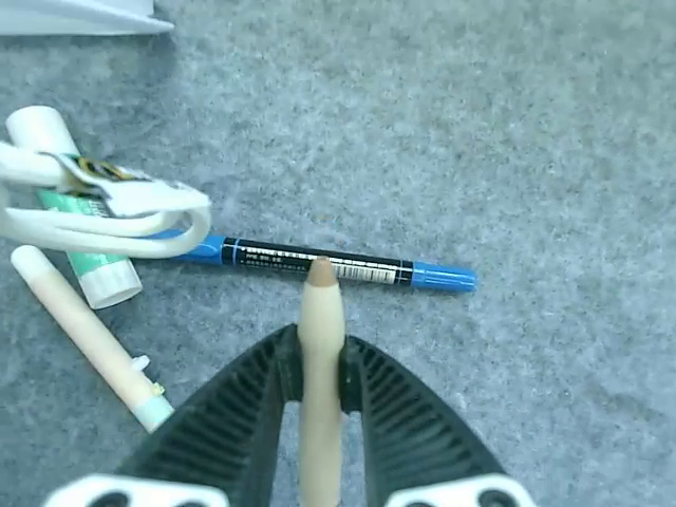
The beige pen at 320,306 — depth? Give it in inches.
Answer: 4.3 in
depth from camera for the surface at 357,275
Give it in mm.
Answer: 186 mm
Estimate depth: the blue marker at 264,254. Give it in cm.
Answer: 18.5 cm
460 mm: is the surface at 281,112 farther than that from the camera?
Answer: nope
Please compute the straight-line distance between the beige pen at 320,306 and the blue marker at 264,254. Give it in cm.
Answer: 8.1 cm
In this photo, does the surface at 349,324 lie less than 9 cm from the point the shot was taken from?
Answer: nope
